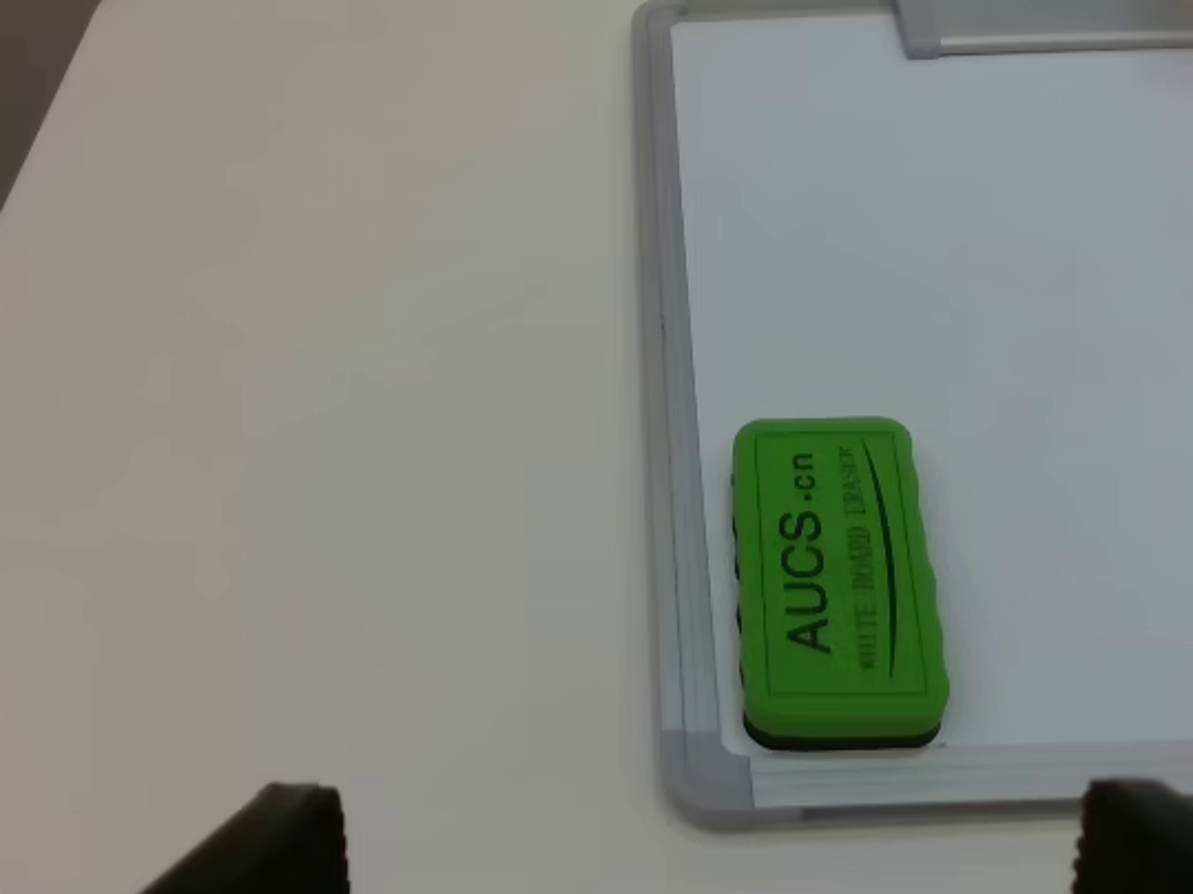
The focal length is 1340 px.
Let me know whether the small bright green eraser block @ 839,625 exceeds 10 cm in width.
Nope.
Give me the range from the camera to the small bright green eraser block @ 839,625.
Around 0.389 m.
